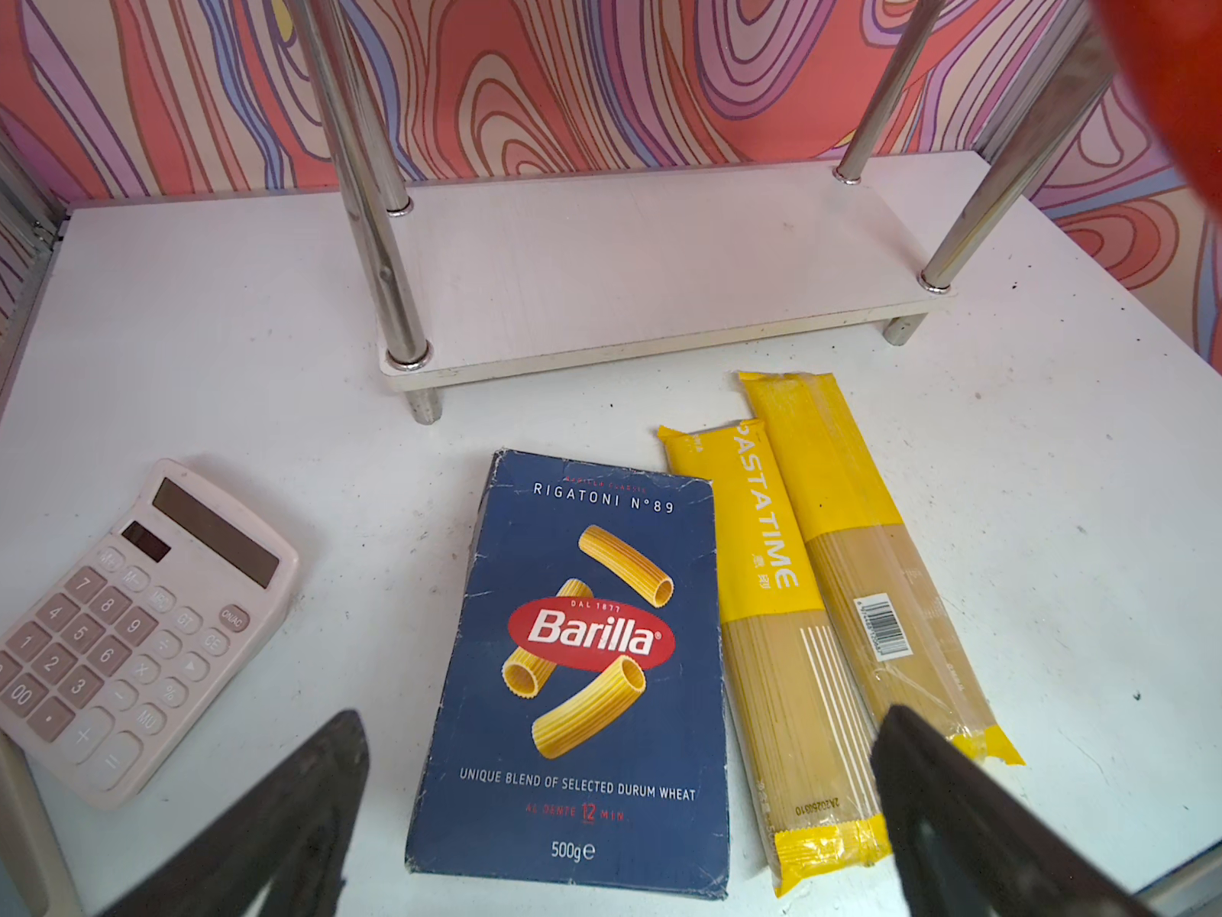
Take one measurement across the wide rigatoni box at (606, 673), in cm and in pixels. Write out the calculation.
True size ≈ 13.7 cm
Endpoints: (451, 659), (721, 684)
Size in the image = √((721 - 451)² + (684 - 659)²) = 271 px
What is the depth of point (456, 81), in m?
0.533
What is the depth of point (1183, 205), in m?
0.608
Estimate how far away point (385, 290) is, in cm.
30.1
